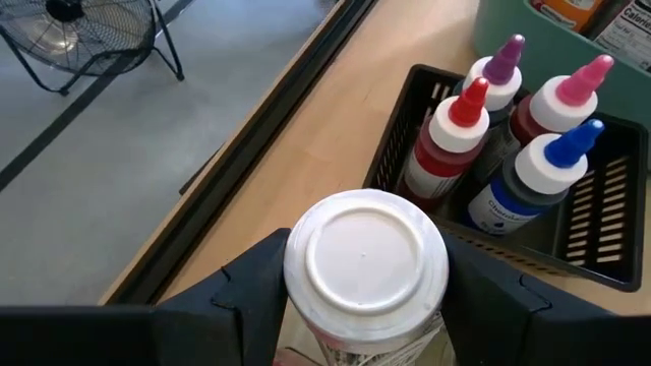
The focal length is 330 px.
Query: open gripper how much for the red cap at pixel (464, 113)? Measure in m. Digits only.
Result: 0.012
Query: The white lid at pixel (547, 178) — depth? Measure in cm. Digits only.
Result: 15.4
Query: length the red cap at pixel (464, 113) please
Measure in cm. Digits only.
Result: 2.6
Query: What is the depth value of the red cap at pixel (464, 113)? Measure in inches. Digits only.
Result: 6.3
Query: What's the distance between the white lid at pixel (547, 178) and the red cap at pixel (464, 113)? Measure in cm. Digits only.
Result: 4.9
